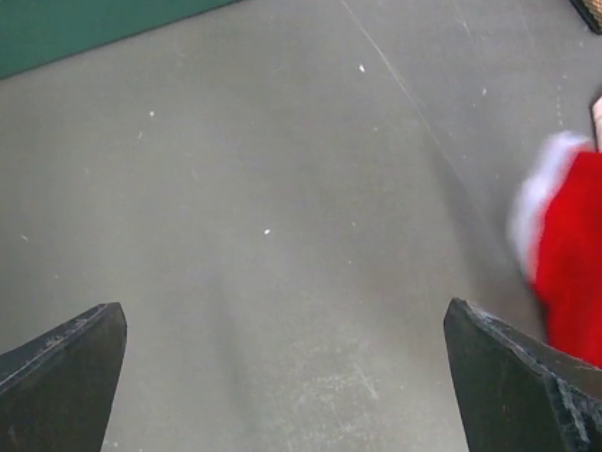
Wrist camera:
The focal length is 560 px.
### How far back from the lens is point 490,437?
It's 11.6 cm away.

### How far away does point 104,167 sit from the point where this was shot?
It's about 33.8 cm away.

### Looking at this photo, what's the depth of point 246,224?
35.9 cm from the camera.

### So how far away from us is point 13,370 in this picture?
Somewhere near 9.3 cm.

